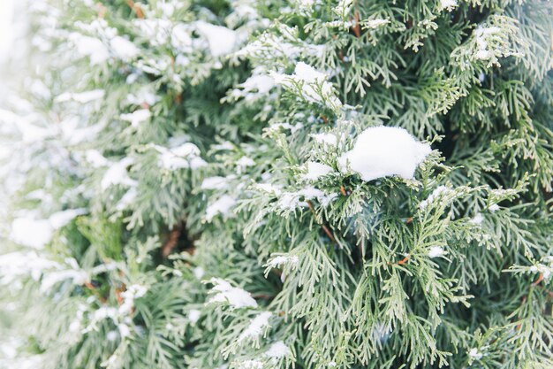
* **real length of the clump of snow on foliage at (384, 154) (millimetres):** 75
